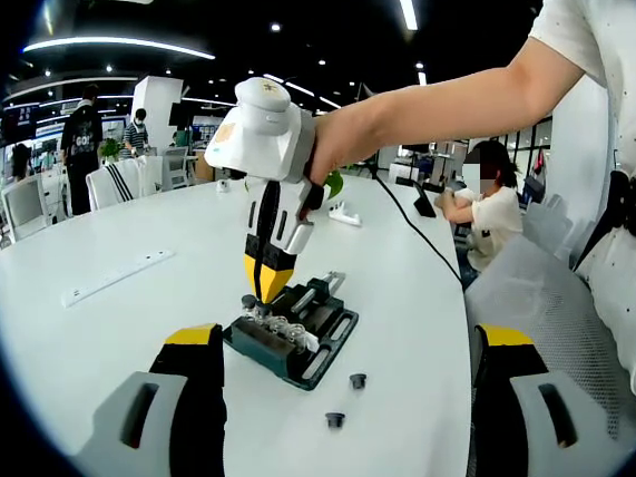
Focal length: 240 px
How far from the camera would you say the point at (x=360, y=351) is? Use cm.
27.0 cm.

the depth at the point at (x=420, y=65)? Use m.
2.610 m.

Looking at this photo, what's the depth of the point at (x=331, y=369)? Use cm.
24.2 cm.

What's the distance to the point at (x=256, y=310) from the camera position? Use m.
0.242 m.

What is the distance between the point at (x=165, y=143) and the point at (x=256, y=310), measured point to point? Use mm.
4814 mm.

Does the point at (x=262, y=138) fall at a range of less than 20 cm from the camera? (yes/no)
Yes.

